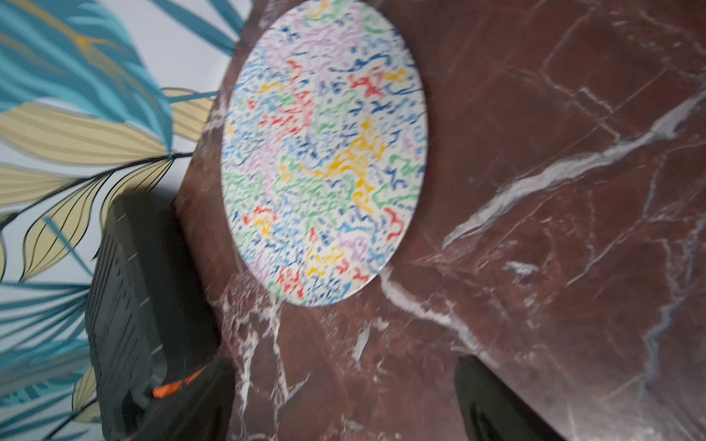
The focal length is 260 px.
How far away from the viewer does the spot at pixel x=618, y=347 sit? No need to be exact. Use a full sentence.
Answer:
The depth at the spot at pixel x=618, y=347 is 13 centimeters.
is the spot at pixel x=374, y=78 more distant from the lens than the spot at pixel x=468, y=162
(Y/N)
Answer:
Y
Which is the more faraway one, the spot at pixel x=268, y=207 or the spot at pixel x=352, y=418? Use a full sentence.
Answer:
As for the spot at pixel x=268, y=207 and the spot at pixel x=352, y=418, the farther away is the spot at pixel x=268, y=207.
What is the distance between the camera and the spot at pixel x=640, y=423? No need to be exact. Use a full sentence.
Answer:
The spot at pixel x=640, y=423 lies at roughly 13 centimeters from the camera.
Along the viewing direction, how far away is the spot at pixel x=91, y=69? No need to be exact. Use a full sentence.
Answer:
The camera sees the spot at pixel x=91, y=69 at a depth of 28 centimeters.
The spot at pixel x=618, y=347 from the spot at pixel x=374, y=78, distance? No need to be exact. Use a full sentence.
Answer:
Measured point to point, the spot at pixel x=618, y=347 and the spot at pixel x=374, y=78 are 21 centimeters apart.
